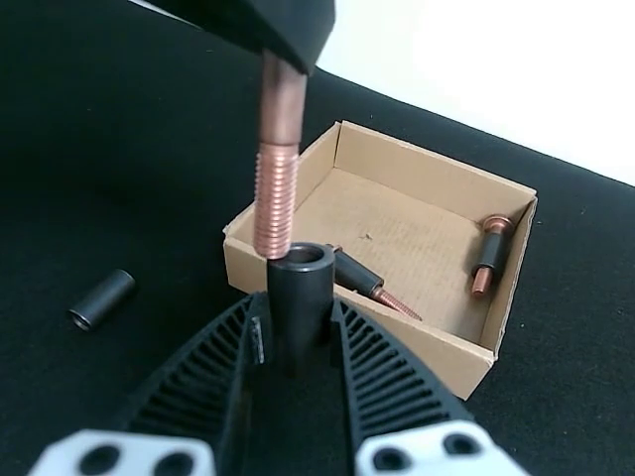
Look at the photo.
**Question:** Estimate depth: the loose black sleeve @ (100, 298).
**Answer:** It's about 24.8 centimetres away.

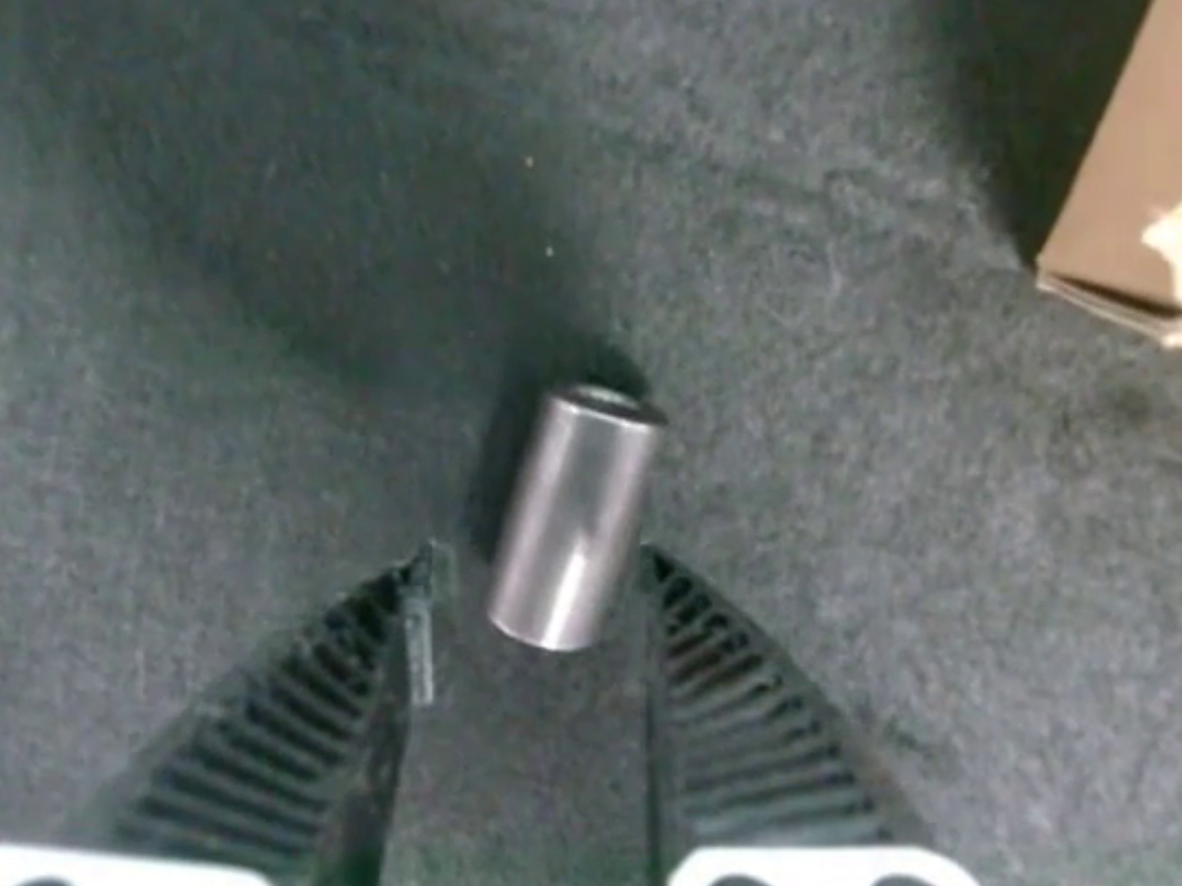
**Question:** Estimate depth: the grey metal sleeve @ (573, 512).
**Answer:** It's about 13.4 centimetres away.

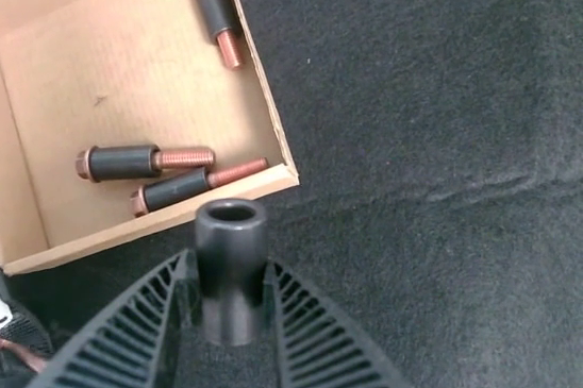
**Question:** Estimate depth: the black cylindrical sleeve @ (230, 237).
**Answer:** It's about 11.9 centimetres away.

